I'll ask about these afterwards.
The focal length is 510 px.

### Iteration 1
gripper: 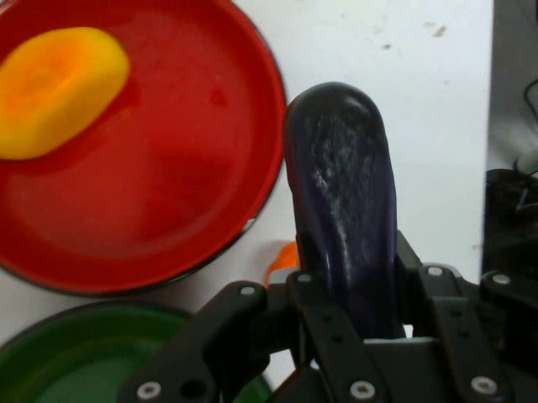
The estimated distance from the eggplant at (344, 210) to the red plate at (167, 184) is 22.3 centimeters.
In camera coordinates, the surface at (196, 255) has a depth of 34.4 centimeters.
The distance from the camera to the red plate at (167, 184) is 36.9 centimeters.
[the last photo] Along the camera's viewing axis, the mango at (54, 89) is 34.0 centimeters out.

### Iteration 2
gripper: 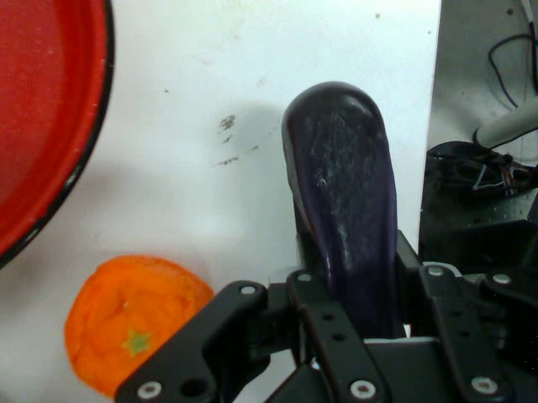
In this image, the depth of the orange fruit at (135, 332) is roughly 19.0 centimeters.
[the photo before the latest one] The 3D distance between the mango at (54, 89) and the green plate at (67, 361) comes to 18.0 centimeters.
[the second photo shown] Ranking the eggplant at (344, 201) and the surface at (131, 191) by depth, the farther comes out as the surface at (131, 191).
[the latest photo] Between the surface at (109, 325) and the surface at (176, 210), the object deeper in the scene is the surface at (176, 210).
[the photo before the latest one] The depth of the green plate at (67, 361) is 33.5 centimeters.
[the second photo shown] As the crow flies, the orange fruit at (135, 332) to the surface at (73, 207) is 7.7 centimeters.
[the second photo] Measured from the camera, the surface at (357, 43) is 27.2 centimeters away.
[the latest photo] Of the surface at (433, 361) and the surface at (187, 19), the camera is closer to the surface at (433, 361).
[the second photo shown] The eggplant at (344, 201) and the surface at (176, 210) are 10.1 centimeters apart.
